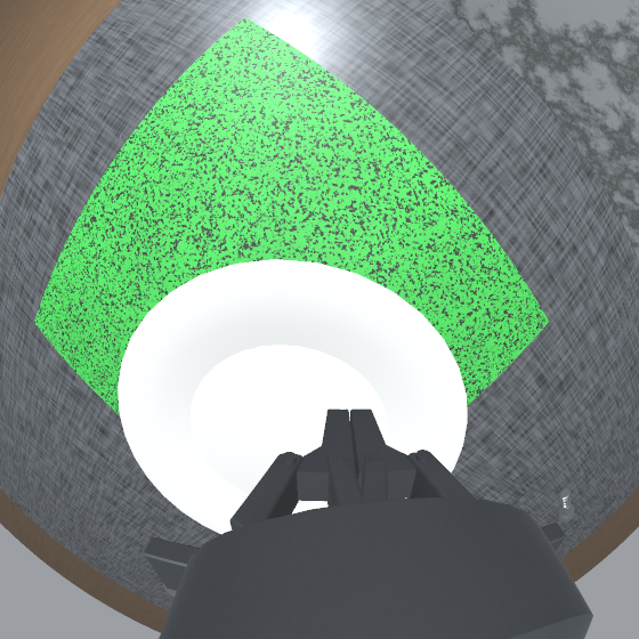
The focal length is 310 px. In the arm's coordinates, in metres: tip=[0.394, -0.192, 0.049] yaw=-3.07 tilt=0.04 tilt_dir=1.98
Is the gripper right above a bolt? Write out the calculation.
Bolt: at (566, 509)
Spot straight below the gripper: (340, 360)
Error right in the picture ~ 0.264 m
Error up in the picture ~ -0.191 m
Picture right, in the arm's axes = (cos(yaw), sin(yaw)) = (cos(-3.07), sin(-3.07)) = (-0.997, -0.072)
Picture up, in the arm's axes = (-sin(yaw), cos(yaw)) = (0.072, -0.997)
Move = error right * picture right + error up * picture up = 0.264 * (-0.997, -0.072) + (-0.191) * (0.072, -0.997) = (-0.277, 0.171) m
Target = tip + move = (0.394, -0.192) + (-0.277, 0.171) = (0.117, -0.021) m
Distance to move = sqrt((-0.277)**2 + 0.171**2) = 0.326 m
Lined up (within 0.02 m)? 0.326 >= 0.02, so no
